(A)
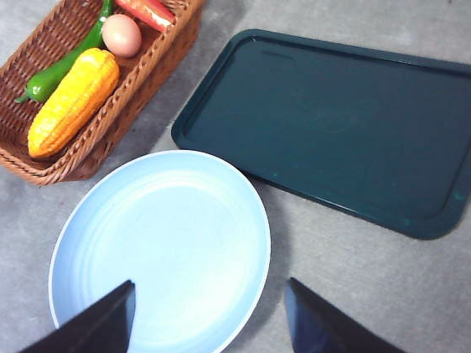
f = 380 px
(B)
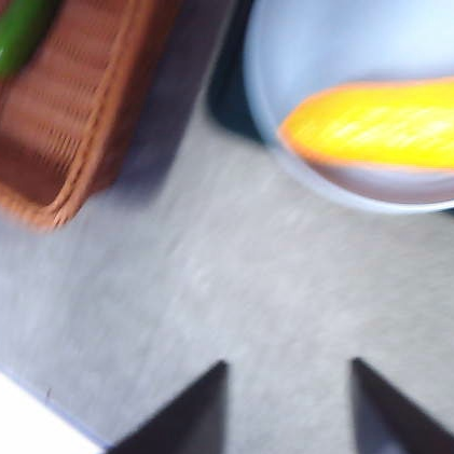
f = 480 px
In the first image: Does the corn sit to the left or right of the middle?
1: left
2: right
1
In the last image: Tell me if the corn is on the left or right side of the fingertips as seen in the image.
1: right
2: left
1
